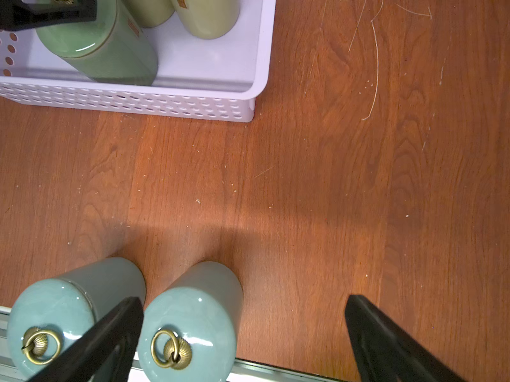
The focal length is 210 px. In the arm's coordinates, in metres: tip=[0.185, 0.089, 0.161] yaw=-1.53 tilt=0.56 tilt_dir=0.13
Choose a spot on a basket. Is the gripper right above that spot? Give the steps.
Basket: at (211, 78)
Spot straight below the gripper: (254, 248)
Error right in the image ~ -0.053 m
Error up in the image ~ 0.190 m
Image right, in the arm's axes = (cos(yaw), sin(yaw)) = (cos(-1.53), sin(-1.53)) = (0.041, -0.999)
Image up, in the arm's axes = (-sin(yaw), cos(yaw)) = (0.999, 0.041)
Move = error right * image right + error up * image up = -0.053 * (0.041, -0.999) + 0.190 * (0.999, 0.041) = (0.188, 0.061) m
Target = tip + move = (0.185, 0.089) + (0.188, 0.061) = (0.373, 0.150) m
Distance to move = sqrt(0.188**2 + 0.061**2) = 0.198 m
Lined up (within 0.02 m)? 0.198 >= 0.02, so no
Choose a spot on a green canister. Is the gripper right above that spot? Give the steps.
Green canister: at (105, 46)
Spot straight below the gripper: (254, 248)
Error right in the image ~ -0.134 m
Error up in the image ~ 0.178 m
Image right, in the arm's axes = (cos(yaw), sin(yaw)) = (cos(-1.53), sin(-1.53)) = (0.041, -0.999)
Image up, in the arm's axes = (-sin(yaw), cos(yaw)) = (0.999, 0.041)
Move = error right * image right + error up * image up = -0.134 * (0.041, -0.999) + 0.178 * (0.999, 0.041) = (0.172, 0.141) m
Target = tip + move = (0.185, 0.089) + (0.172, 0.141) = (0.357, 0.230) m
Distance to move = sqrt(0.172**2 + 0.141**2) = 0.222 m
Lined up (within 0.02 m)? 0.222 >= 0.02, so no
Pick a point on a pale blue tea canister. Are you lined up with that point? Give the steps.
Pale blue tea canister: at (62, 304)
Spot straight below the gripper: (254, 248)
Error right in the image ~ -0.147 m
Error up in the image ~ -0.028 m
Image right, in the arm's axes = (cos(yaw), sin(yaw)) = (cos(-1.53), sin(-1.53)) = (0.041, -0.999)
Image up, in the arm's axes = (-sin(yaw), cos(yaw)) = (0.999, 0.041)
Move = error right * image right + error up * image up = -0.147 * (0.041, -0.999) + (-0.028) * (0.999, 0.041) = (-0.034, 0.146) m
Target = tip + move = (0.185, 0.089) + (-0.034, 0.146) = (0.151, 0.235) m
Distance to move = sqrt((-0.034)**2 + 0.146**2) = 0.150 m
Lined up (within 0.02 m)? 0.150 >= 0.02, so no
